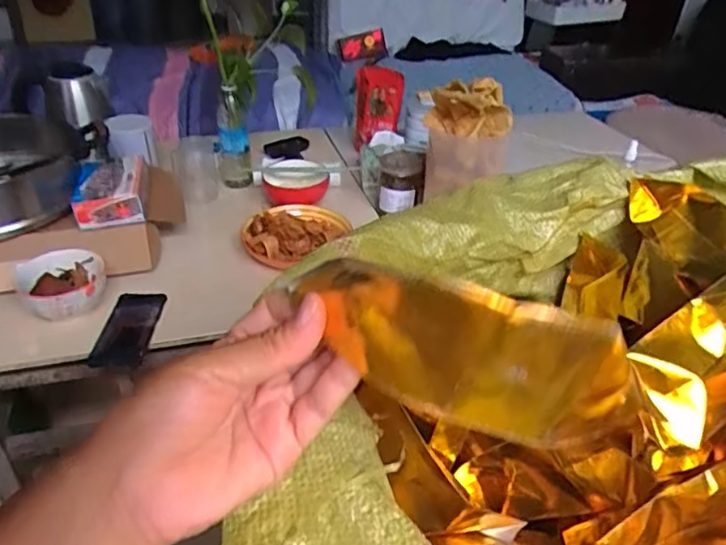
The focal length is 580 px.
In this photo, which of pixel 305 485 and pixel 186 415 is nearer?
pixel 186 415

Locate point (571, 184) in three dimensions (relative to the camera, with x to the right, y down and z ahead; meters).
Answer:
(0.180, -0.076, 0.514)

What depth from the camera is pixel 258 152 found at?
1391 millimetres

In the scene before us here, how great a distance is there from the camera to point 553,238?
0.518 m

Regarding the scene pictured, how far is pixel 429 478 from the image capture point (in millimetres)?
389

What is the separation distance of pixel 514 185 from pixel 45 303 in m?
0.711

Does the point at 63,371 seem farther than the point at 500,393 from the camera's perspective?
Yes

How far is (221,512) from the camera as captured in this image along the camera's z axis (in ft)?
0.798

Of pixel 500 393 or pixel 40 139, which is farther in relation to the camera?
pixel 40 139

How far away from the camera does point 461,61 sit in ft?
8.106

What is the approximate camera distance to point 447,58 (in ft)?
8.239

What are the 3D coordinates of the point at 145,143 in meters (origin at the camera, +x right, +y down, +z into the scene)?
(-0.466, -0.277, 1.216)

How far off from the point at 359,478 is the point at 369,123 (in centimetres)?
121.3

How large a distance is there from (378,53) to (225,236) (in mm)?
1750

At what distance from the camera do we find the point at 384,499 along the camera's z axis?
279 millimetres

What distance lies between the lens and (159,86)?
81.59 inches

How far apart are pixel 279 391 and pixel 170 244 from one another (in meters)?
0.905

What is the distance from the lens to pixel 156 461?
0.755ft

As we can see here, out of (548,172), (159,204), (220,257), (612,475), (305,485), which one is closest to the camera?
(305,485)

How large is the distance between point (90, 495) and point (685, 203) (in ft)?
1.662

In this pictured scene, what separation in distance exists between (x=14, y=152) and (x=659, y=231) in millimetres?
1097

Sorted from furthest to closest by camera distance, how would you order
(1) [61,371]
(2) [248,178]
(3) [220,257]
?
1. (2) [248,178]
2. (3) [220,257]
3. (1) [61,371]

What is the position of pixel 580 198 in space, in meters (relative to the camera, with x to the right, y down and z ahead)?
(0.186, -0.064, 0.509)
